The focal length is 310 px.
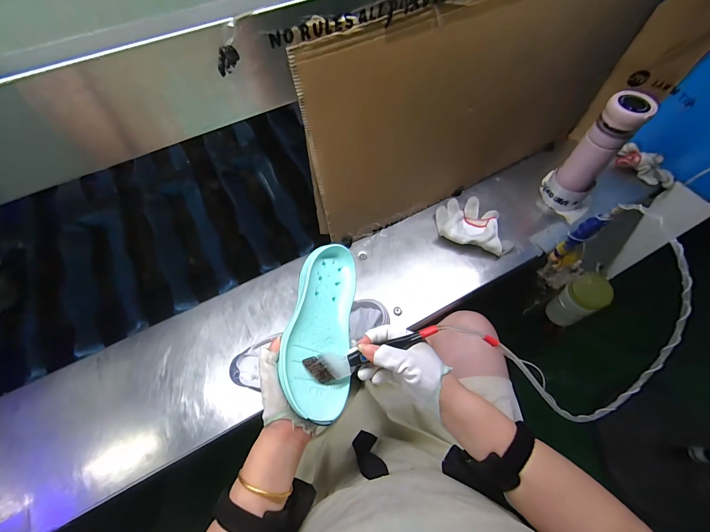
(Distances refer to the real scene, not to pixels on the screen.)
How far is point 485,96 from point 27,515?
0.93 metres

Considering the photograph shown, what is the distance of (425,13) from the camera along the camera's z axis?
34.5cm

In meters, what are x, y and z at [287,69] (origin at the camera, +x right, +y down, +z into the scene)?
(-0.072, -0.209, 0.329)

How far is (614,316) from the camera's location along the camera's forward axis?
84.2cm

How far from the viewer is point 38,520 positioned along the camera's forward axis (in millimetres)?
442

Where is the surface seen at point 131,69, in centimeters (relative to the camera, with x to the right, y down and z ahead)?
(-19.5, -17.2, 27.0)

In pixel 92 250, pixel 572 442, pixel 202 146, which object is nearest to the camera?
pixel 92 250

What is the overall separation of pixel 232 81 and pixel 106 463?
0.58 metres

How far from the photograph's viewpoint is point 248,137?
2.869 ft

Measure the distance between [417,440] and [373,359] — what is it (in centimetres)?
22.5

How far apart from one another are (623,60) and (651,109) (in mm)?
198

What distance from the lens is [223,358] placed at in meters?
0.54

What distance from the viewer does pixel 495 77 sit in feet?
1.52

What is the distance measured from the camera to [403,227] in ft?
2.18

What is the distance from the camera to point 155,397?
20.30 inches

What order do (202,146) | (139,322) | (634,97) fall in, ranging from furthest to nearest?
(202,146) > (139,322) > (634,97)

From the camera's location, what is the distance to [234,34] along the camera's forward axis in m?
0.28

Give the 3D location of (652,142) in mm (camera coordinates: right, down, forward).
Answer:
(668, -276, 691)

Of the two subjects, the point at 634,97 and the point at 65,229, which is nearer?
the point at 634,97

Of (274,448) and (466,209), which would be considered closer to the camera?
(274,448)

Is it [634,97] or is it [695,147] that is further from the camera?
[695,147]

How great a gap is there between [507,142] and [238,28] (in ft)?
1.90

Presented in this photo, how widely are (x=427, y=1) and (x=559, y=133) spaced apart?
58.9 centimetres
